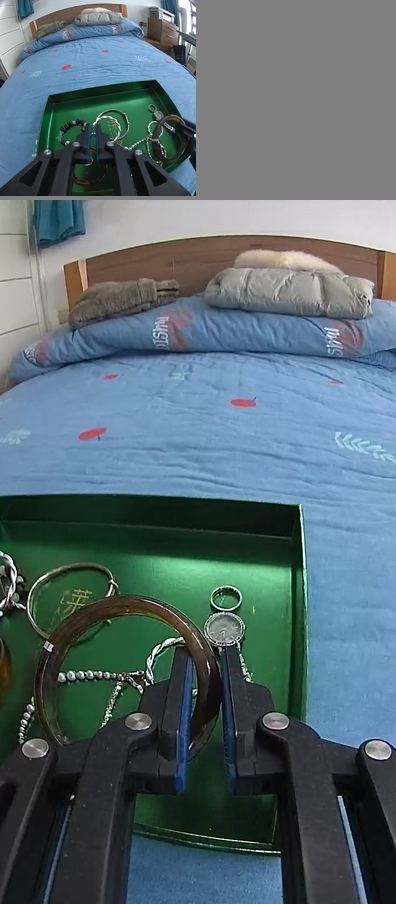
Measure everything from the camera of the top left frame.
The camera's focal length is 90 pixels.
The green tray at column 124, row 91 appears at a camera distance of 239 mm.
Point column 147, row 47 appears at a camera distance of 593 mm.
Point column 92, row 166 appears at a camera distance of 126 mm.
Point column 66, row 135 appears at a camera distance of 172 mm.
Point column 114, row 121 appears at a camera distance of 185 mm.
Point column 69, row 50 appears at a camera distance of 574 mm.
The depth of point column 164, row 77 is 296 mm.
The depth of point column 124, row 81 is 287 mm.
